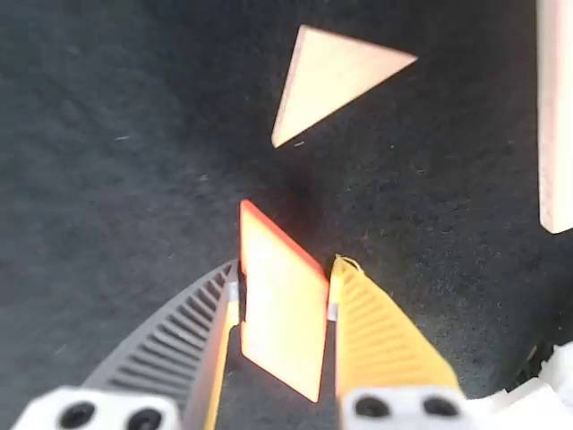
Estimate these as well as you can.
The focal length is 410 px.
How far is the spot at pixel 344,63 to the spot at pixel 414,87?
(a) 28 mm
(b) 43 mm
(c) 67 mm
(a) 28 mm
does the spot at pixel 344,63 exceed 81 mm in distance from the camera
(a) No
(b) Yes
(b) Yes
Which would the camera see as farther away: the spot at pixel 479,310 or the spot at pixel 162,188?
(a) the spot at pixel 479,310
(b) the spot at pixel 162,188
(a) the spot at pixel 479,310
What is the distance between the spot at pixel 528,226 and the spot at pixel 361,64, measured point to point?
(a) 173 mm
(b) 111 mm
(b) 111 mm
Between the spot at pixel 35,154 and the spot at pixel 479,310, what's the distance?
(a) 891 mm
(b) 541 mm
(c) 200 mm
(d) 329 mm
(c) 200 mm
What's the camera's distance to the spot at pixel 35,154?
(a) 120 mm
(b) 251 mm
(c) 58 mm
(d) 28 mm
(a) 120 mm
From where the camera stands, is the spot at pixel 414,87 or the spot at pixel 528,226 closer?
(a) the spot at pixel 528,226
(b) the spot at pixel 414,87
(b) the spot at pixel 414,87
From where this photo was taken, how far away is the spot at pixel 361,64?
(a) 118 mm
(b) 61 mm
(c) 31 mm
(a) 118 mm
